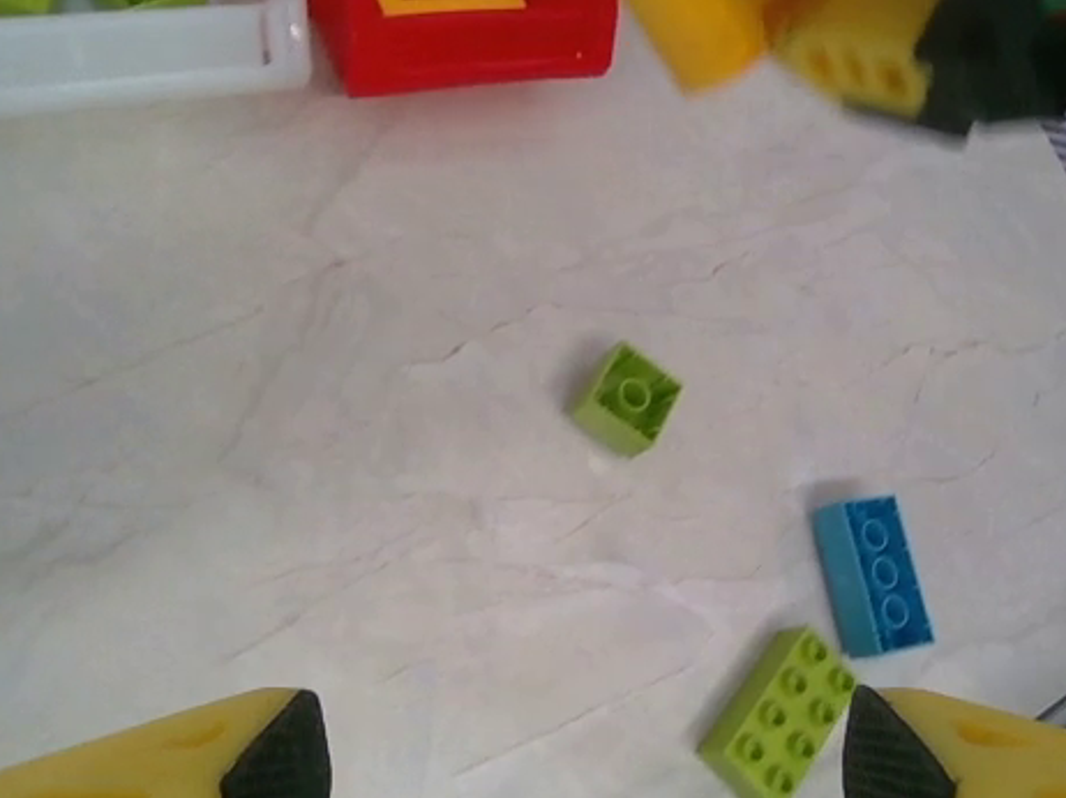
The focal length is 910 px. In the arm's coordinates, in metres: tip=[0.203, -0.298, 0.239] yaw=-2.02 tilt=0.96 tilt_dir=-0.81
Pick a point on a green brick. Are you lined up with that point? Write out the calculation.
Green brick: at (776, 718)
Going straight down, the gripper lands at: (257, 776)
Offset right in the picture ≈ 0.179 m
Offset up in the picture ≈ 0.021 m
Picture right, in the arm's axes = (cos(yaw), sin(yaw)) = (cos(-2.02), sin(-2.02)) = (-0.434, -0.901)
Picture up, in the arm's axes = (-sin(yaw), cos(yaw)) = (0.901, -0.434)
Move = offset right × picture right + offset up × picture up = 0.179 × (-0.434, -0.901) + 0.021 × (0.901, -0.434) = (-0.059, -0.170) m
Goal = tip + move = (0.203, -0.298) + (-0.059, -0.170) = (0.144, -0.468) m
Distance to move = √((-0.059)² + (-0.170)²) = 0.180 m
Lined up (within 0.02 m)? 0.180 ≥ 0.02, so no
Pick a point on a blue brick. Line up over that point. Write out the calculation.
Blue brick: at (873, 570)
Going straight down, the gripper lands at: (257, 776)
Offset right in the picture ≈ 0.230 m
Offset up in the picture ≈ 0.079 m
Picture right, in the arm's axes = (cos(yaw), sin(yaw)) = (cos(-2.02), sin(-2.02)) = (-0.434, -0.901)
Picture up, in the arm's axes = (-sin(yaw), cos(yaw)) = (0.901, -0.434)
Move = offset right × picture right + offset up × picture up = 0.230 × (-0.434, -0.901) + 0.079 × (0.901, -0.434) = (-0.029, -0.242) m
Goal = tip + move = (0.203, -0.298) + (-0.029, -0.242) = (0.174, -0.540) m
Distance to move = √((-0.029)² + (-0.242)²) = 0.244 m
Already lined up (within 0.02 m)? 0.244 ≥ 0.02, so no
